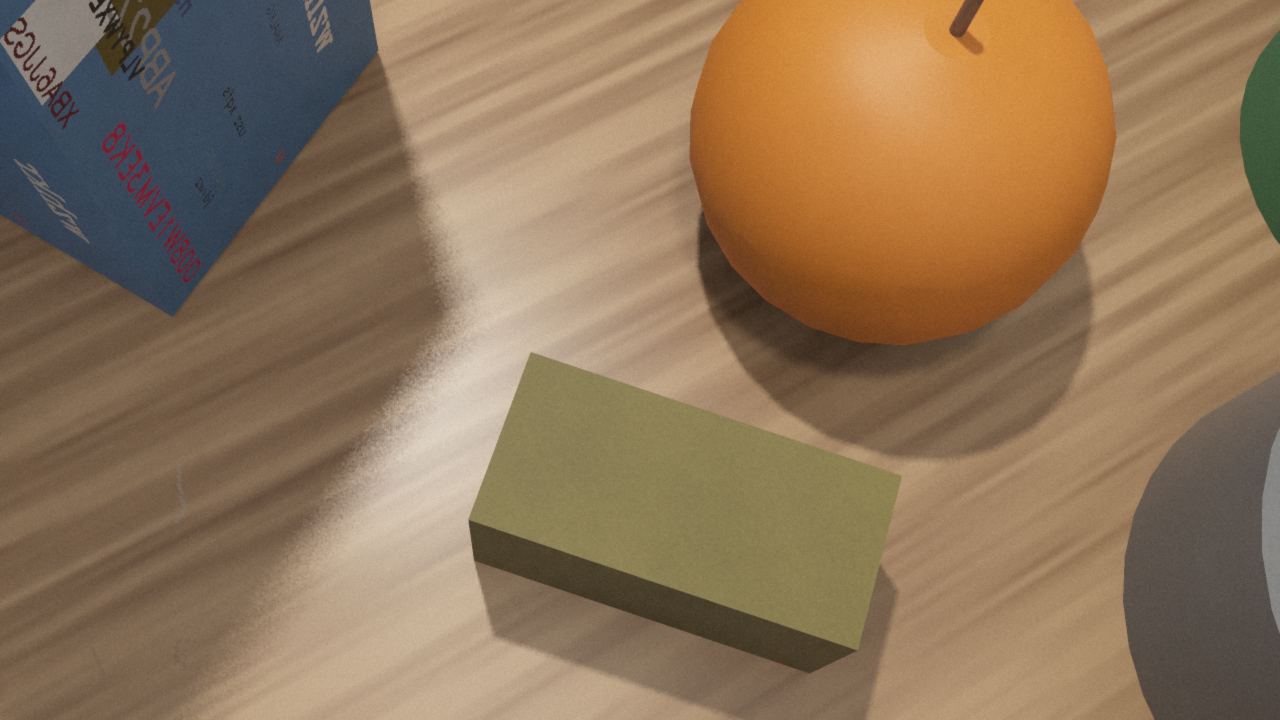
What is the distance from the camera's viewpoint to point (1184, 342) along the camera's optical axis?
263 millimetres

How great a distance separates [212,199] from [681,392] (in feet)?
0.303

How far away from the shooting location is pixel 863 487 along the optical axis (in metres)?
0.210

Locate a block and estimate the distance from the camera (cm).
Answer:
[683,516], 20.6 cm

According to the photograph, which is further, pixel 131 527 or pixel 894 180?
pixel 131 527

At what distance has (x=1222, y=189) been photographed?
27.5 centimetres

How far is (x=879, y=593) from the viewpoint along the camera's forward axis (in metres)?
0.240

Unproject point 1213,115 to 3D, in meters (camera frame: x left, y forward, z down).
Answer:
(-0.123, 0.281, -0.053)

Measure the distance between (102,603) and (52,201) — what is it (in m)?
0.069

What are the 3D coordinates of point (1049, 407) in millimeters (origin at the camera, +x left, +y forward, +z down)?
(-80, 255, 9)

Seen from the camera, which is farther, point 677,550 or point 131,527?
point 131,527

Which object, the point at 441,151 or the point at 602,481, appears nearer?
the point at 602,481

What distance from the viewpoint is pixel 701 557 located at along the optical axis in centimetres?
20.4

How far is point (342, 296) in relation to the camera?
249 millimetres

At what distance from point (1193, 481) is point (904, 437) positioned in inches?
2.02

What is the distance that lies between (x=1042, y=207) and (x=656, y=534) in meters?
0.079

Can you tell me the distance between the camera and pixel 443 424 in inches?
9.56

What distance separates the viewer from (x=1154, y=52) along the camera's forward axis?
28.5 cm
